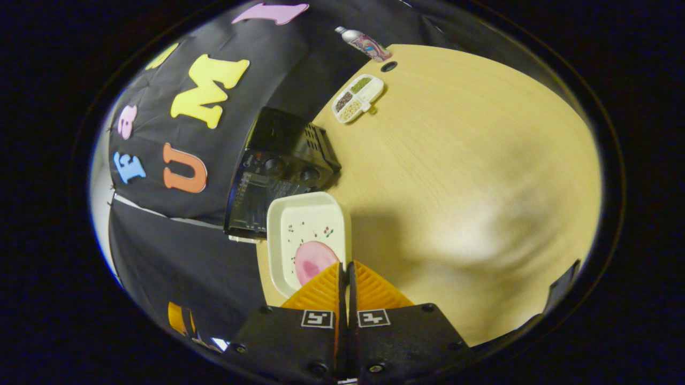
Which of the white tray near 299,214 and the oven near 278,171 is the camera farther from?
the oven
I'm trying to figure out if pixel 415,199 or pixel 309,236 is closer to the camera. Which?
pixel 309,236
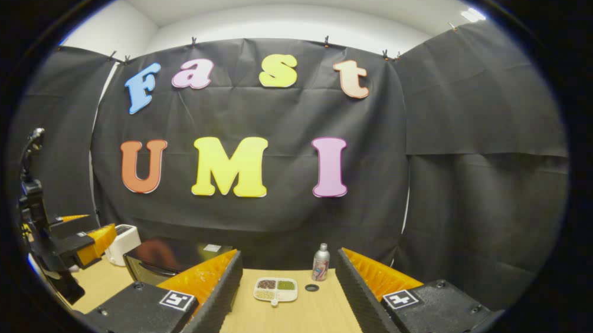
Which of the small metal bottle near 321,261 and the oven near 167,259 is the camera farther from?
the small metal bottle
I'm trying to figure out if pixel 395,232 or pixel 245,311 is closer to the camera. Which?
pixel 245,311
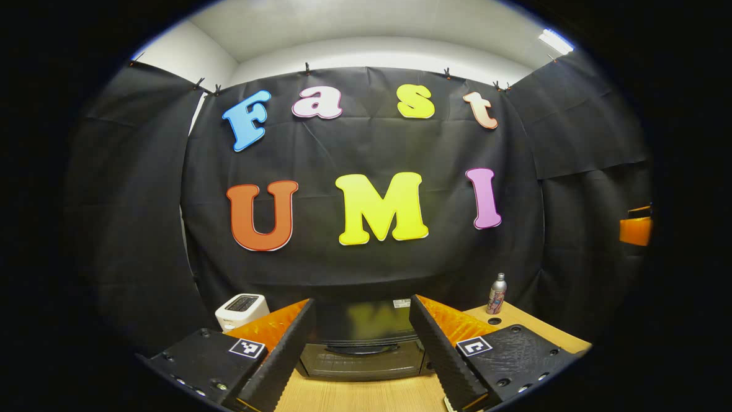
Which of pixel 473,192 and the white toaster near 242,309 is the camera farther from?
pixel 473,192
I'm trying to figure out if pixel 221,126 or the black electric oven near 363,353 is closer to the camera. Which?
the black electric oven near 363,353
